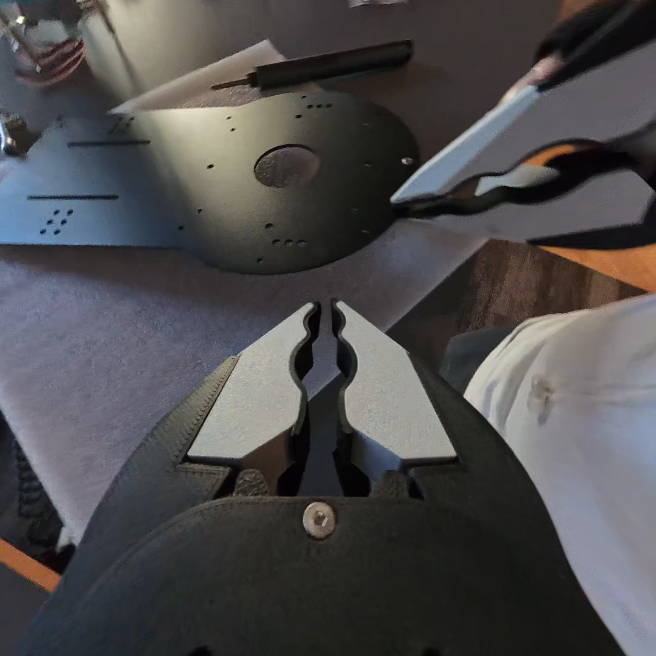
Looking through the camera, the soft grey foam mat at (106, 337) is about six inches away.
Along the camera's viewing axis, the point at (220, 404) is three inches out.
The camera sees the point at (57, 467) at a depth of six inches.
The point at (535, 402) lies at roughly nine inches from the camera.
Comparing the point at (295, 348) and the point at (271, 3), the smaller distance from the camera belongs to the point at (295, 348).
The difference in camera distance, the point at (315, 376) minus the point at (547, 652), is five inches.
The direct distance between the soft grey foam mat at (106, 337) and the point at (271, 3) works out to fifteen inches.
